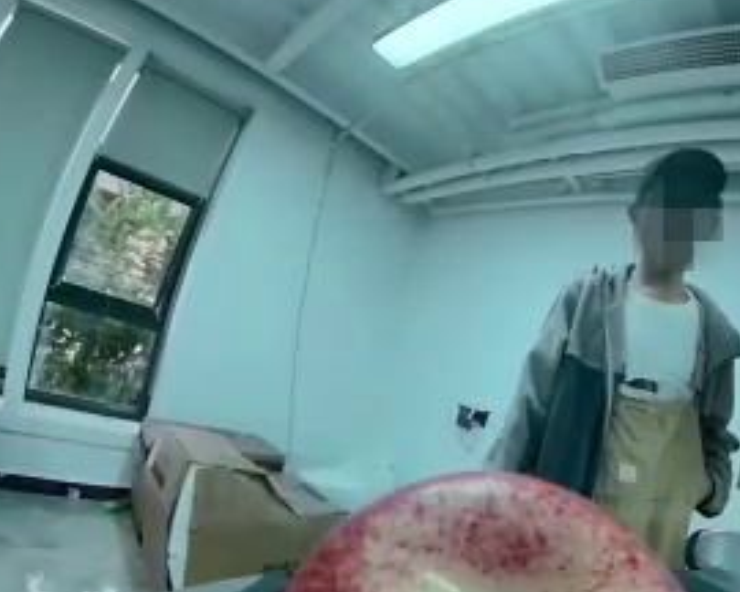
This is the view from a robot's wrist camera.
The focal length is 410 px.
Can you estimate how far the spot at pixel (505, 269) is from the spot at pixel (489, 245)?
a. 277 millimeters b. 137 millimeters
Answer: a. 277 millimeters
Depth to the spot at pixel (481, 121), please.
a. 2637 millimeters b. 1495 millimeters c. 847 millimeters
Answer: a. 2637 millimeters
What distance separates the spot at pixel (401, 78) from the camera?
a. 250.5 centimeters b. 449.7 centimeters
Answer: a. 250.5 centimeters
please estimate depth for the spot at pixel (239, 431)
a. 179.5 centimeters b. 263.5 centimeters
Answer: b. 263.5 centimeters
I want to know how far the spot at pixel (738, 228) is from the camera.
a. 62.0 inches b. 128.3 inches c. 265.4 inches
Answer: a. 62.0 inches
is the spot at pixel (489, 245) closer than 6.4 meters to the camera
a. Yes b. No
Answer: a. Yes
